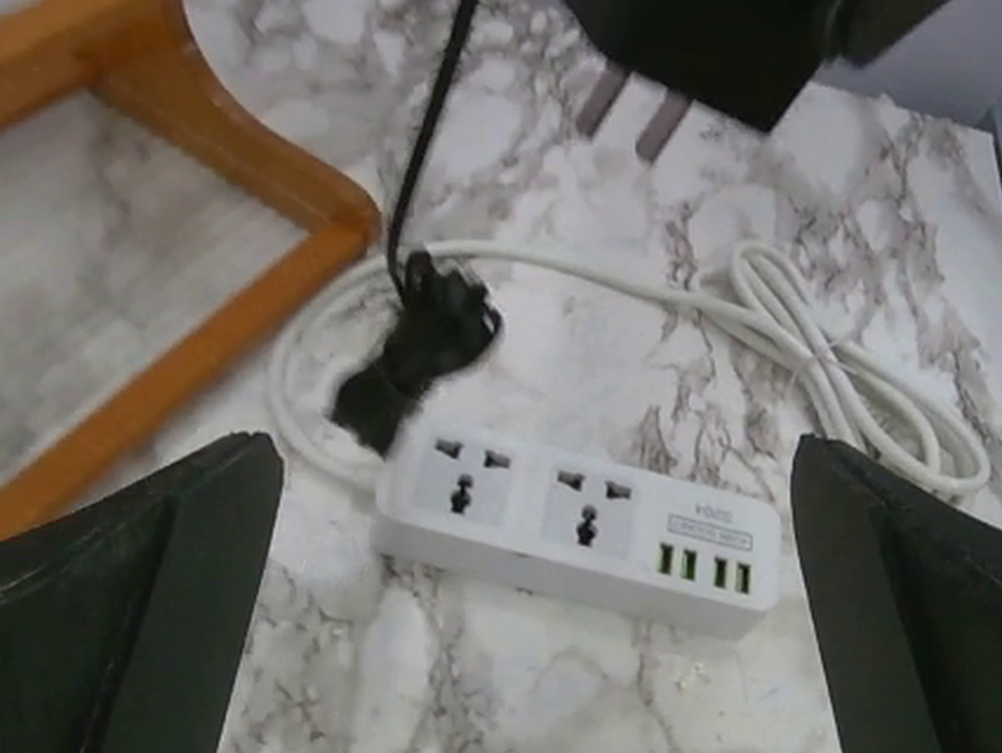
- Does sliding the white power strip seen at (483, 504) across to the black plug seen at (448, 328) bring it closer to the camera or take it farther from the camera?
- Closer.
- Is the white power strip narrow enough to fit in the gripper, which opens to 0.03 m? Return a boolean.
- False
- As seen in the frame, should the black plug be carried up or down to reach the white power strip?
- Down.
